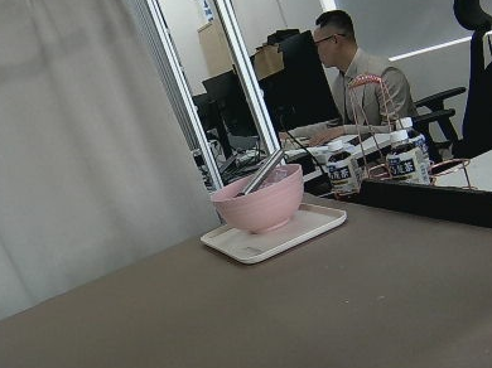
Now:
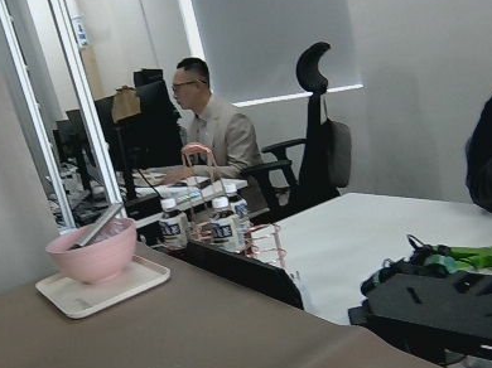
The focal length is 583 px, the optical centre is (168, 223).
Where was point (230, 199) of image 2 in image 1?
[408, 134]
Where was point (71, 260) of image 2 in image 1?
[237, 207]
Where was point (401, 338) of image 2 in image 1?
out of view
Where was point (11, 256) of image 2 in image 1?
[164, 222]
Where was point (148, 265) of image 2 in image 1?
[319, 211]
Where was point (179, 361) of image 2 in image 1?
[382, 293]
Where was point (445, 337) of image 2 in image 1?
out of view
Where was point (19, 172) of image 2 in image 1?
[167, 137]
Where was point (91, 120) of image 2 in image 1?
[245, 67]
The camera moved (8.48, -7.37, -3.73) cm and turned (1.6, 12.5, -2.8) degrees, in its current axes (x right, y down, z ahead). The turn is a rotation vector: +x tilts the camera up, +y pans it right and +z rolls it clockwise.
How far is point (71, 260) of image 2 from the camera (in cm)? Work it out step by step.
In image 1: (237, 207)
Lens distortion: small
With the camera's turn undone = (237, 207) rotated by (-1.6, -12.5, 2.8) degrees = (110, 224)
Shift in x = 110 - 71 = 39 px
Pixels from centre = 110 - 168 = -58 px
Depth = (focal length × move right - pixels from centre × move ahead) / shift = (583 × 8.48 - (-58) × (-3.73)) / 39 = (4943.84 - 216.34) / 39 = 4727.5 / 39 = 121.2 cm
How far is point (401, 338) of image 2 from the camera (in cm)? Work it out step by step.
In image 1: out of view, so can't triangulate
Depth ≈ 72.4 cm
